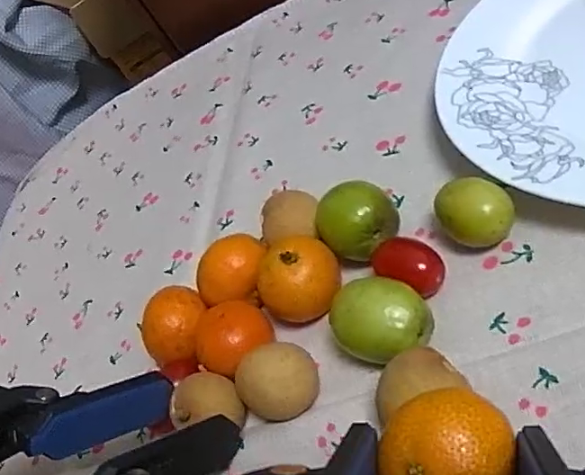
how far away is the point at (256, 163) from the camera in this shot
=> The depth is 34.4 centimetres.
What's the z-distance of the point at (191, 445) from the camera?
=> Its depth is about 20.1 centimetres.
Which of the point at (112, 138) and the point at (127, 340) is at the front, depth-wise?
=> The nearer one is the point at (127, 340).
